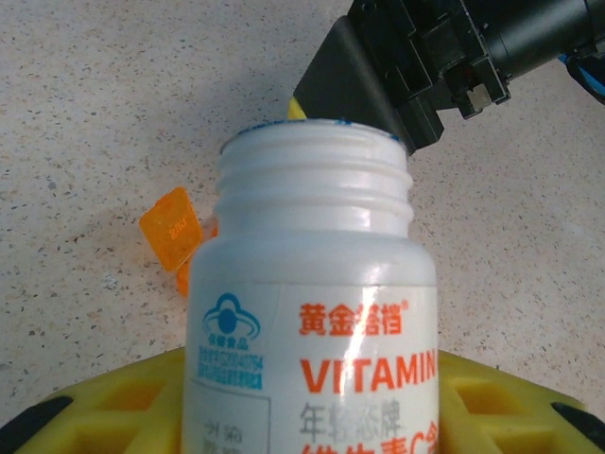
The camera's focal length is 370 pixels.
I want to know how far the white plastic vitamin bottle located at column 317, row 312 is from the camera. (in centimeters)
Roughly 4.6 cm.

Pick the farther one: the surface at column 122, row 407 or the surface at column 416, row 210.
The surface at column 416, row 210.

What's the z-distance of the surface at column 574, row 383 from the camera (centimeters)?
Roughly 25.3 cm.

Depth-wise, how much farther is the surface at column 122, row 333 than the surface at column 458, row 72 (centimeters)?
Roughly 3.4 cm.

Check whether the surface at column 432, row 148 lies at a greater depth than the surface at column 471, row 388.
Yep.

The surface at column 432, row 148 is how far from the white plastic vitamin bottle located at column 317, row 312 (centimeters)?
Roughly 32.5 cm.

